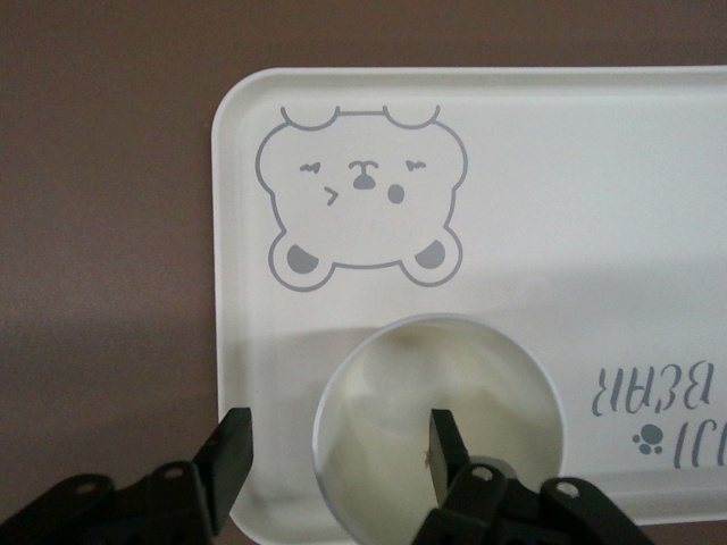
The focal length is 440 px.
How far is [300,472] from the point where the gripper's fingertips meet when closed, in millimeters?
57

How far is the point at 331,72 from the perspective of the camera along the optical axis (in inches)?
8.18

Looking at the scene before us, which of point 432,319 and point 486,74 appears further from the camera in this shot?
point 486,74

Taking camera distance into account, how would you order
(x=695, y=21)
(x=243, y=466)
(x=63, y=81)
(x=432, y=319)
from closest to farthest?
(x=243, y=466) → (x=432, y=319) → (x=63, y=81) → (x=695, y=21)

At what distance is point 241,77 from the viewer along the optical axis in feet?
0.71

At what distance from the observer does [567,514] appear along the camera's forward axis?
9.6 cm

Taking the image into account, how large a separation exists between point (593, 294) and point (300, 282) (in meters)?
0.15

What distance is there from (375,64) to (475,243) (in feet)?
0.34

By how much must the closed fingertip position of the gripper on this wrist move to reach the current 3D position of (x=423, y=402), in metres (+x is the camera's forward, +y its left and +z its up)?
(0.042, -0.037, 0.004)

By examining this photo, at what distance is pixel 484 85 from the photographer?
21.9 centimetres

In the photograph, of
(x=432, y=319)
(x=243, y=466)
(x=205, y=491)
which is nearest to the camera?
(x=205, y=491)

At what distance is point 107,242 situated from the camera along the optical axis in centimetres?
21.0

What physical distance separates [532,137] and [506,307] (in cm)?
8.7

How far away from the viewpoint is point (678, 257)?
226 mm

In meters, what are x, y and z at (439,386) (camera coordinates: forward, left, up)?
(0.206, -0.034, -0.051)

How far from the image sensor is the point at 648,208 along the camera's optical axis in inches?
8.89

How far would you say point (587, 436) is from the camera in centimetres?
21.8

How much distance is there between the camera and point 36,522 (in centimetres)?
9.3

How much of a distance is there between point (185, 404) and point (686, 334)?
253 mm

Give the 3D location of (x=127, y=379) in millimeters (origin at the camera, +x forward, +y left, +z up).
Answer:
(207, 114, -49)

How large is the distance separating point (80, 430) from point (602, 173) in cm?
28.6

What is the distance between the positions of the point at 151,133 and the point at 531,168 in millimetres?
189

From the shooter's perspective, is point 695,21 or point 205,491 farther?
point 695,21

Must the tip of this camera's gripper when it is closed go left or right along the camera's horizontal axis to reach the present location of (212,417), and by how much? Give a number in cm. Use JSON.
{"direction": "left", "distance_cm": 6.3}

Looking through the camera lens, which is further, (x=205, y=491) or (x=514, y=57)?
(x=514, y=57)

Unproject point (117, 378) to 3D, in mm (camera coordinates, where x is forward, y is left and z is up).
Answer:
(207, 118, -48)

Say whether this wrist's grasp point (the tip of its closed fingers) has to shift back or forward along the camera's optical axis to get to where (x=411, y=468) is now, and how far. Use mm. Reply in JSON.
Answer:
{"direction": "forward", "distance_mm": 27}
